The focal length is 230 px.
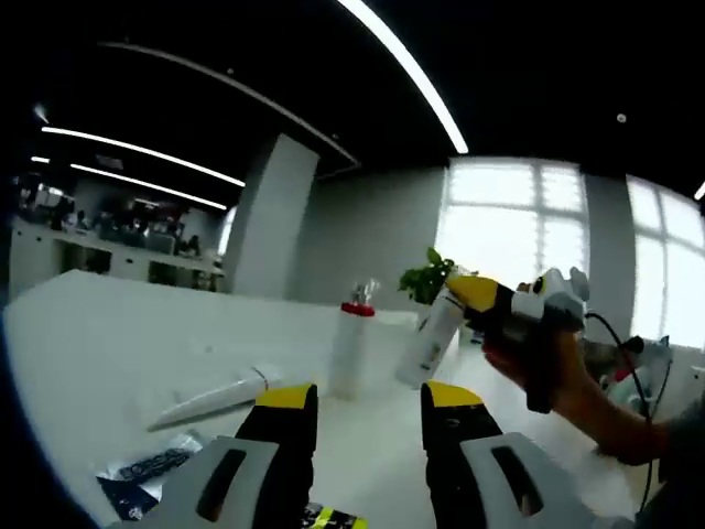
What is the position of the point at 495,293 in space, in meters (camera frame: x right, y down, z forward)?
(0.113, 0.014, 0.179)

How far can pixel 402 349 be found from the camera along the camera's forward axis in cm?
63.1

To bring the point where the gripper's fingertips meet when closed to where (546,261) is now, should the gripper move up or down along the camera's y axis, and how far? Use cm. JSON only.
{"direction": "up", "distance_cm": 21.0}

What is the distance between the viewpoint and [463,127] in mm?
2031

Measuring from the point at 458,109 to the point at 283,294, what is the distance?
298.3 centimetres

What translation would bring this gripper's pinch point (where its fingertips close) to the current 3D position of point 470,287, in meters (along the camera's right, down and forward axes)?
(0.095, -0.043, 0.063)

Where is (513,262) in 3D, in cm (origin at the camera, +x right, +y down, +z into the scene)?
(149.7, -15.2, 199.0)

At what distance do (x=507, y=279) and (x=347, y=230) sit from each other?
2.227m

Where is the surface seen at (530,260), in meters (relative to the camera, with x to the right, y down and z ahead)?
(1.644, -0.172, 1.882)

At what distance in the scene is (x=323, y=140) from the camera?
2619mm

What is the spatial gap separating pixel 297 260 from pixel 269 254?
4.189 feet

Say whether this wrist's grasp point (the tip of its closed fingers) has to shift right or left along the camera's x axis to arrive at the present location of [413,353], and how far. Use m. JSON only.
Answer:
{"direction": "right", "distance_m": 0.044}

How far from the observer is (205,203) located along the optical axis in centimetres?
396.6

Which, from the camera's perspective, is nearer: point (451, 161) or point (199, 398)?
point (199, 398)

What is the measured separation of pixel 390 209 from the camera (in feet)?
9.560

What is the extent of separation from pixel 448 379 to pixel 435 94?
2014 mm

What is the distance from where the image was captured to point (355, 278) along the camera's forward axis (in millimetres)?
3090

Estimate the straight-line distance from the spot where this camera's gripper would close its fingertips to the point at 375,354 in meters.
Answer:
0.437

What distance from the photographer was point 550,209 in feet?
5.809

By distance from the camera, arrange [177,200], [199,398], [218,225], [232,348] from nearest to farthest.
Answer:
[199,398], [232,348], [177,200], [218,225]

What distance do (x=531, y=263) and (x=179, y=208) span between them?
5852 millimetres

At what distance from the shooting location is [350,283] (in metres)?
3.118

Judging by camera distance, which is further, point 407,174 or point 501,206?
point 407,174

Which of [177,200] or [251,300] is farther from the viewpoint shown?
[177,200]

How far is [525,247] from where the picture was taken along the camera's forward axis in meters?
1.923

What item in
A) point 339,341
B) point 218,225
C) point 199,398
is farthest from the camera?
point 218,225

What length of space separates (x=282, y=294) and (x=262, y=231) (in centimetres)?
82.8
